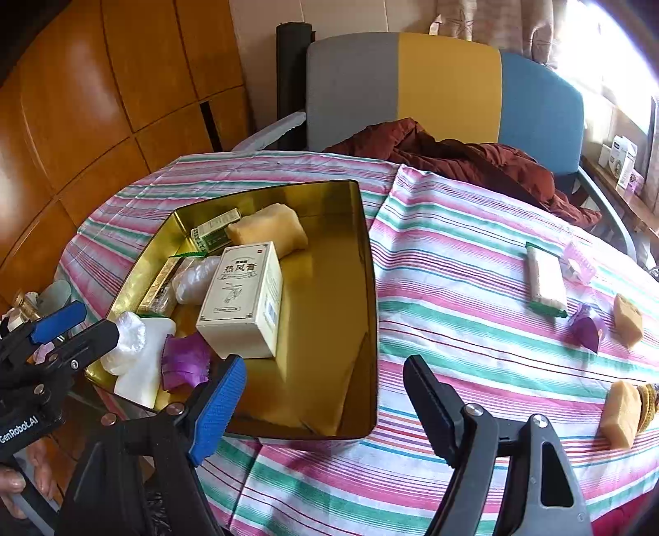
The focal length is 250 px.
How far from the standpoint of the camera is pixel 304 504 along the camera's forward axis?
0.434 ft

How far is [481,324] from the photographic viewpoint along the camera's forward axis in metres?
0.207

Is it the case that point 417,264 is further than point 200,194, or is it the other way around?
point 200,194

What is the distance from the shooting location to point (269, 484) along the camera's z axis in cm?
14.4

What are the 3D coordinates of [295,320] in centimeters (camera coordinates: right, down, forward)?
(-2.7, 3.0, 23.6)

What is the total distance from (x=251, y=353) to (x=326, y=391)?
70mm

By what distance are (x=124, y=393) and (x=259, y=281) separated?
0.578ft

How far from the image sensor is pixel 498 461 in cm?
12.7

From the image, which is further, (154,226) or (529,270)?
(154,226)

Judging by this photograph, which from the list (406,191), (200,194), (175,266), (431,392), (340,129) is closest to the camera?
(431,392)

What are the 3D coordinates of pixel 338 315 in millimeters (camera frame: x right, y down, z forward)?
(13, 25, 234)

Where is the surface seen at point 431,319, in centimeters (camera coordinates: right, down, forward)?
(9.9, 2.9, 21.8)

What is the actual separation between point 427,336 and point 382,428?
8.9 centimetres

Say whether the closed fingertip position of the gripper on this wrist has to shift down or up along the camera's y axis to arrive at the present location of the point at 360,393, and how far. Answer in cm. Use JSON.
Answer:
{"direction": "down", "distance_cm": 4.6}

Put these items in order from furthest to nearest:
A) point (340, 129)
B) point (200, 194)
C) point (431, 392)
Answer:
1. point (340, 129)
2. point (200, 194)
3. point (431, 392)

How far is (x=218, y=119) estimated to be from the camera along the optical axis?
2.911ft

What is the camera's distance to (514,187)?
1.246ft

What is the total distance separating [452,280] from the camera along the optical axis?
24.3cm

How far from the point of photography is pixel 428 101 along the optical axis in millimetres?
681

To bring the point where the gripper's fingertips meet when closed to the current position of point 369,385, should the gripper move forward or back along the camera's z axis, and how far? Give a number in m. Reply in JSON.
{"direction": "forward", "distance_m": 0.059}

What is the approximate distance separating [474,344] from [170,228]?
1.311ft

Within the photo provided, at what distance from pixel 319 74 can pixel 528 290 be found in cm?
104.2

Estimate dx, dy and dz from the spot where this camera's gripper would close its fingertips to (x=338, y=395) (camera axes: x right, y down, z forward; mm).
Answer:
(10, 48, 58)

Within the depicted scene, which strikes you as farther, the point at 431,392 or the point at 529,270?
the point at 529,270

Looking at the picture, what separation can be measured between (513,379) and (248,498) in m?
0.239

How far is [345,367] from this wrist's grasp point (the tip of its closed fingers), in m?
0.080

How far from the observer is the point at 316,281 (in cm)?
26.3
